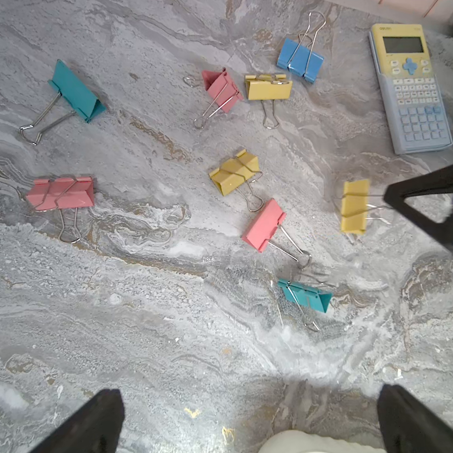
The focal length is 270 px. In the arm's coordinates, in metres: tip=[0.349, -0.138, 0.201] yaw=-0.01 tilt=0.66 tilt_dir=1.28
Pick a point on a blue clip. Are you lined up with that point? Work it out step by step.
Blue clip: pixel (306, 296)
Spot straight below the gripper: (212, 326)
Error right in the image ≈ 0.088 m
Error up in the image ≈ 0.028 m
Image right, in the arm's axes = (cos(yaw), sin(yaw)) = (cos(-0.01), sin(-0.01)) = (1.000, -0.010)
Image up, in the arm's axes = (-sin(yaw), cos(yaw)) = (0.010, 1.000)
Move = error right × image right + error up × image up = 0.088 × (1.000, -0.010) + 0.028 × (0.010, 1.000) = (0.088, 0.027) m
Target = tip + move = (0.349, -0.138) + (0.088, 0.027) = (0.437, -0.111) m
Distance to move = √(0.088² + 0.027²) = 0.092 m
Lined up (within 0.02 m)? 0.092 ≥ 0.02, so no
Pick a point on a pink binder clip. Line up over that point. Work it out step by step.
Pink binder clip: pixel (263, 227)
Spot straight below the gripper: (212, 326)
Error right in the image ≈ 0.052 m
Error up in the image ≈ 0.095 m
Image right, in the arm's axes = (cos(yaw), sin(yaw)) = (cos(-0.01), sin(-0.01)) = (1.000, -0.010)
Image up, in the arm's axes = (-sin(yaw), cos(yaw)) = (0.010, 1.000)
Move = error right × image right + error up × image up = 0.052 × (1.000, -0.010) + 0.095 × (0.010, 1.000) = (0.053, 0.094) m
Target = tip + move = (0.349, -0.138) + (0.053, 0.094) = (0.402, -0.044) m
Distance to move = √(0.053² + 0.094²) = 0.108 m
Already lined up (within 0.02 m)? 0.108 ≥ 0.02, so no
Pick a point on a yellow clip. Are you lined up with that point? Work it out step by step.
Yellow clip: pixel (355, 209)
Spot straight below the gripper: (212, 326)
Error right in the image ≈ 0.153 m
Error up in the image ≈ 0.115 m
Image right, in the arm's axes = (cos(yaw), sin(yaw)) = (cos(-0.01), sin(-0.01)) = (1.000, -0.010)
Image up, in the arm's axes = (-sin(yaw), cos(yaw)) = (0.010, 1.000)
Move = error right × image right + error up × image up = 0.153 × (1.000, -0.010) + 0.115 × (0.010, 1.000) = (0.154, 0.113) m
Target = tip + move = (0.349, -0.138) + (0.154, 0.113) = (0.503, -0.025) m
Distance to move = √(0.154² + 0.113²) = 0.191 m
Lined up (within 0.02 m)? 0.191 ≥ 0.02, so no
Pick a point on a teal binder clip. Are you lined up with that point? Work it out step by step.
Teal binder clip: pixel (83, 101)
Spot straight below the gripper: (212, 326)
Error right in the image ≈ -0.131 m
Error up in the image ≈ 0.209 m
Image right, in the arm's axes = (cos(yaw), sin(yaw)) = (cos(-0.01), sin(-0.01)) = (1.000, -0.010)
Image up, in the arm's axes = (-sin(yaw), cos(yaw)) = (0.010, 1.000)
Move = error right × image right + error up × image up = -0.131 × (1.000, -0.010) + 0.209 × (0.010, 1.000) = (-0.129, 0.210) m
Target = tip + move = (0.349, -0.138) + (-0.129, 0.210) = (0.220, 0.072) m
Distance to move = √((-0.129)² + 0.210²) = 0.246 m
Lined up (within 0.02 m)? 0.246 ≥ 0.02, so no
